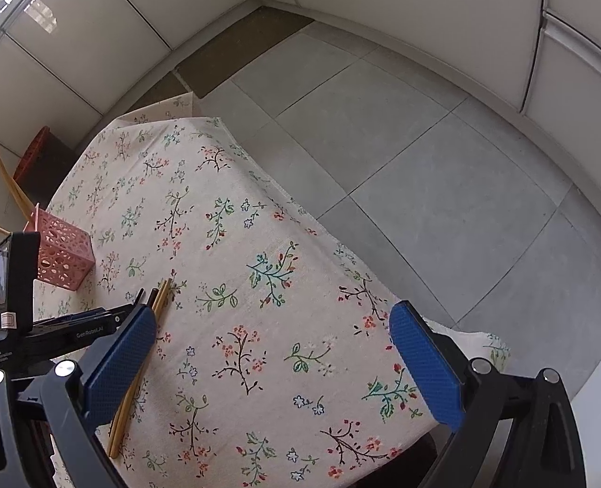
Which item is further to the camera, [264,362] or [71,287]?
[71,287]

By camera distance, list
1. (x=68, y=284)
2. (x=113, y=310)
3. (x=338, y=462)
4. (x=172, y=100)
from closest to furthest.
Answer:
(x=338, y=462), (x=113, y=310), (x=68, y=284), (x=172, y=100)

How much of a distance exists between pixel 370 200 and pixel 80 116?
118.6 cm

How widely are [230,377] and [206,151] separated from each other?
24.8cm

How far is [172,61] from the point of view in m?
0.961

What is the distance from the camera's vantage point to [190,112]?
51.8 centimetres

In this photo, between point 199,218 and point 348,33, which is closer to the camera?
point 199,218

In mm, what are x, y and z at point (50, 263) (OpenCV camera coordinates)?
(-325, 32, 275)

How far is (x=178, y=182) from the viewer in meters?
0.315

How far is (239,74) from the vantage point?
2.622ft

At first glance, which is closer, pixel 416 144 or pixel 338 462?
pixel 338 462

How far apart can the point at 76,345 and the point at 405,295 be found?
1.453 feet

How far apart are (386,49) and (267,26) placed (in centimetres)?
52.6

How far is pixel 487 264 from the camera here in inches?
16.11

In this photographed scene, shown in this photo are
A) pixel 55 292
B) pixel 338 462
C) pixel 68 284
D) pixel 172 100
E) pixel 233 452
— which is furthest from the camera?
pixel 172 100

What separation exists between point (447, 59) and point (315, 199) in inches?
16.00

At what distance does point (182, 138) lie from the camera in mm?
343

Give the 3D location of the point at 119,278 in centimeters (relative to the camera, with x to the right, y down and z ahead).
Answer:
(-21.6, 4.5, 29.9)

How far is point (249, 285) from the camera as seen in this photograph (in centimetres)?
23.8

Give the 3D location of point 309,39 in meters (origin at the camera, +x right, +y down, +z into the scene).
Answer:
(0.043, -0.643, 0.753)

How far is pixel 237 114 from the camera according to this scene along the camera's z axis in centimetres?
72.7

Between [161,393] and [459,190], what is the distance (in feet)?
1.757

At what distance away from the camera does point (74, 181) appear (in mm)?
420
